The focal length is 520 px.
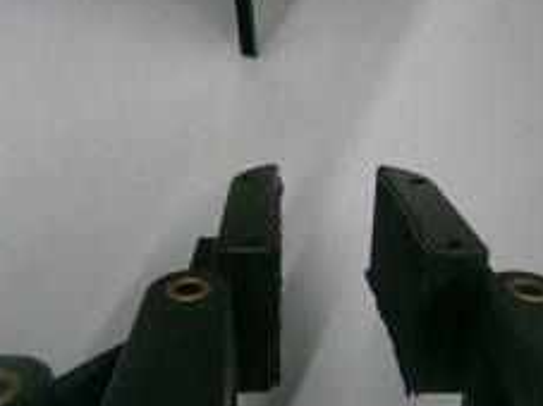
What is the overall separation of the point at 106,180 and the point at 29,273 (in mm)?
28

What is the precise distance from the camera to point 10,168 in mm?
128

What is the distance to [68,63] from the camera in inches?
5.70

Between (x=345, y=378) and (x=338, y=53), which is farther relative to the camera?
(x=338, y=53)

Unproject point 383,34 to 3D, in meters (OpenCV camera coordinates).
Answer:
(0.037, -0.055, 0.171)

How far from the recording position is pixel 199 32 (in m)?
0.16

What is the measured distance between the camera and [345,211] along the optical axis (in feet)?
0.45

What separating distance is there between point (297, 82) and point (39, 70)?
7.1 centimetres

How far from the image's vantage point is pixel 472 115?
0.532 feet

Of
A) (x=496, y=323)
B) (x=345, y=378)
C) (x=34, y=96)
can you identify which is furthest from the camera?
(x=34, y=96)

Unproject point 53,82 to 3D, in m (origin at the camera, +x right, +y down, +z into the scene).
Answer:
(-0.057, -0.032, 0.141)

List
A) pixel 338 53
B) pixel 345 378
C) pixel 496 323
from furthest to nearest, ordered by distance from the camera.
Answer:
pixel 338 53, pixel 345 378, pixel 496 323

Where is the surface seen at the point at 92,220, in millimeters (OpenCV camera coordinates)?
(-43, 4, 125)

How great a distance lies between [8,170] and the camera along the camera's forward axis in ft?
0.42

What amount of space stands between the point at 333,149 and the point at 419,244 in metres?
0.07

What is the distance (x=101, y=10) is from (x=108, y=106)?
0.110 ft

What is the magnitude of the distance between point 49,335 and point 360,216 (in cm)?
8.0

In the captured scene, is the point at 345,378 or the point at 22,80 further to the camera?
the point at 22,80

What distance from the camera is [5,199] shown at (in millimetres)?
124

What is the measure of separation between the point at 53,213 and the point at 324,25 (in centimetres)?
10.1

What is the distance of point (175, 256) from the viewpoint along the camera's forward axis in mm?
125

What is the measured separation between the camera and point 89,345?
11.2 centimetres
